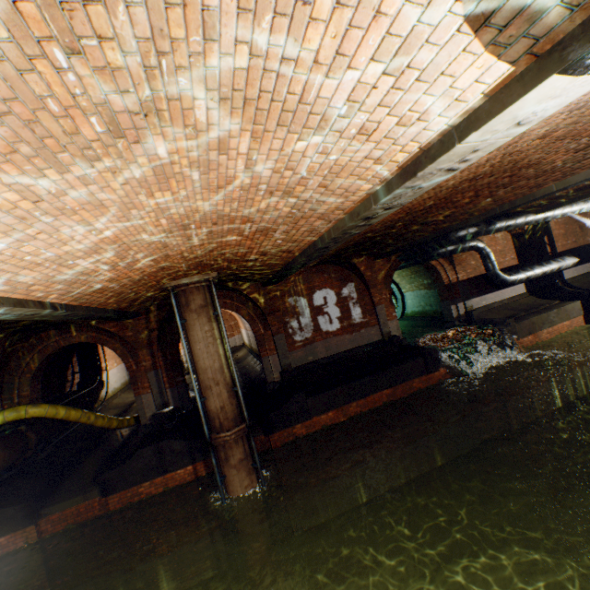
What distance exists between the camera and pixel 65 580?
850 cm

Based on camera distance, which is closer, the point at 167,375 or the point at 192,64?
the point at 192,64

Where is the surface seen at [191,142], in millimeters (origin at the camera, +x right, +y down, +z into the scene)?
(-755, -1111, 2148)

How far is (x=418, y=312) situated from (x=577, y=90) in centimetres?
1812

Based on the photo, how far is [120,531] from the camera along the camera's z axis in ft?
28.8

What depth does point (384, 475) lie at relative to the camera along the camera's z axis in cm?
1105

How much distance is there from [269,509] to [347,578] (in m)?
3.65

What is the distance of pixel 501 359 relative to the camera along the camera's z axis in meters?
12.6

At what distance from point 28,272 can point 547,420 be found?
59.3 feet

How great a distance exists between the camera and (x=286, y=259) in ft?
23.0

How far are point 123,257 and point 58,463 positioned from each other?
35.6ft

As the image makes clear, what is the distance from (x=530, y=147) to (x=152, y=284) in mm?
7612

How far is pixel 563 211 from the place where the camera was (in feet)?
38.1

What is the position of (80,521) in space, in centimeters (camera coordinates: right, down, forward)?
(-633, 668, 871)

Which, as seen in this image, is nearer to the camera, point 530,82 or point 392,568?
point 530,82

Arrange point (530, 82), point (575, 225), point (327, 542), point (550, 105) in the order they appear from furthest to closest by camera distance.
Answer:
1. point (575, 225)
2. point (327, 542)
3. point (550, 105)
4. point (530, 82)

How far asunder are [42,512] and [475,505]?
44.7 feet

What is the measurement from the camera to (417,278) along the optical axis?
709 inches

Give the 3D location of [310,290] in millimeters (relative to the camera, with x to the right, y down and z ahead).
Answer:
(685, -187, 13289)

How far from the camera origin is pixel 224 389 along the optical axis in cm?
802

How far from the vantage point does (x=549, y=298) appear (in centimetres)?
1576

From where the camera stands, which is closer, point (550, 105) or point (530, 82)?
point (530, 82)

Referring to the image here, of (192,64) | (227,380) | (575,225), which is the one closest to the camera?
(192,64)
